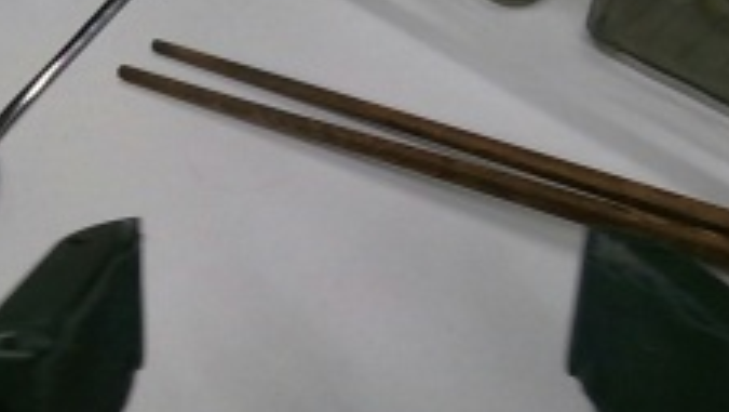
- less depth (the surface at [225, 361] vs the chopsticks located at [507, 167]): surface at [225, 361]
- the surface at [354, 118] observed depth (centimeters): 20.9
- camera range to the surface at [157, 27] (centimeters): 24.4
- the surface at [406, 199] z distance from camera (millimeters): 189
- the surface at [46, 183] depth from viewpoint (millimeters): 201
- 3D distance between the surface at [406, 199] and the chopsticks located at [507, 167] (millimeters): 29
